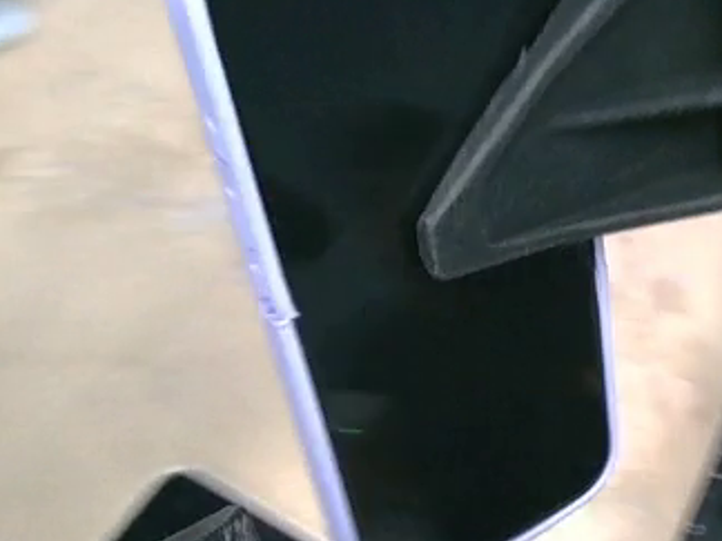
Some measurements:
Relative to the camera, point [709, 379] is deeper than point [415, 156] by 0.32 metres.
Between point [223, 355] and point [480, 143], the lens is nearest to point [480, 143].
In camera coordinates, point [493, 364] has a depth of 0.21 metres.
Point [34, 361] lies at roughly 0.44 metres from the camera.
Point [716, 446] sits 0.48 metres from the camera.
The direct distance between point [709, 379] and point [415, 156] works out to 0.38 metres.
